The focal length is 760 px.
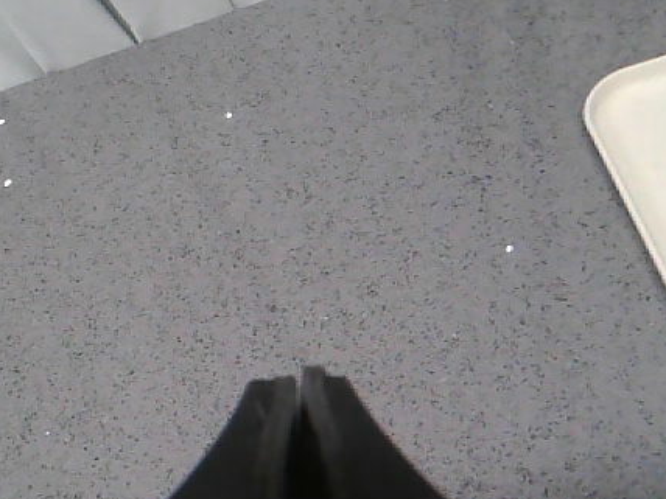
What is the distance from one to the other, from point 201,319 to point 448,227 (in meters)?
0.16

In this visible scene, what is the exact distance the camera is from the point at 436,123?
51.2 cm

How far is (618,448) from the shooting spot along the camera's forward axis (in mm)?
367

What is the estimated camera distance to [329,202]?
0.50 meters

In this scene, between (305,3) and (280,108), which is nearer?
(280,108)

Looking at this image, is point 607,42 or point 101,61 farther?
point 101,61

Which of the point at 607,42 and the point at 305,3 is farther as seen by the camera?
the point at 305,3

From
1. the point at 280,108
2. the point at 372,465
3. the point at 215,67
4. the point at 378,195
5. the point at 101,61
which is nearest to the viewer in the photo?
the point at 372,465

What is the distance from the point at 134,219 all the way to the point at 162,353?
4.57 inches

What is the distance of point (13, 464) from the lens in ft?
1.49

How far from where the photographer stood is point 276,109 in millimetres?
562

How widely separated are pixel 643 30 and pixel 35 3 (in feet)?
1.49

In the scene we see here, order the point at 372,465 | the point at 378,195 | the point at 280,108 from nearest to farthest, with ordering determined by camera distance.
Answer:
the point at 372,465, the point at 378,195, the point at 280,108

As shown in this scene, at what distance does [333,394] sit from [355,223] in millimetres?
373

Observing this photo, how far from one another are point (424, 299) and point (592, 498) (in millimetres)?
136

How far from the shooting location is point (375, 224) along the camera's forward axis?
0.48 meters

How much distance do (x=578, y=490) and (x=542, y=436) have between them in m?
0.03

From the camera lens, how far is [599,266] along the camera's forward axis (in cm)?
42.2

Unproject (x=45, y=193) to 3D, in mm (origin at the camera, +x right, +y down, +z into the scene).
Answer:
(-221, -43, 580)

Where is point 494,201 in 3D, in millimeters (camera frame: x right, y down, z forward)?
(97, -29, 465)

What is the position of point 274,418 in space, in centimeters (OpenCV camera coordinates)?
(-0.8, 2.3, 10.3)

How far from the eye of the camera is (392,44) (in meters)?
0.57

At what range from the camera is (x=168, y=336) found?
18.67 inches
